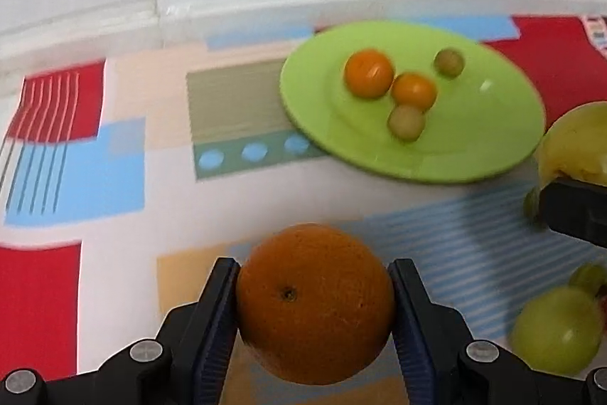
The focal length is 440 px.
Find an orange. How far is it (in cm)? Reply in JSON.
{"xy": [312, 290], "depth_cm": 9.5}
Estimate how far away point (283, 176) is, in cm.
29.2
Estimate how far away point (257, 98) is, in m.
0.354
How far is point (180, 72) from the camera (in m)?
0.377
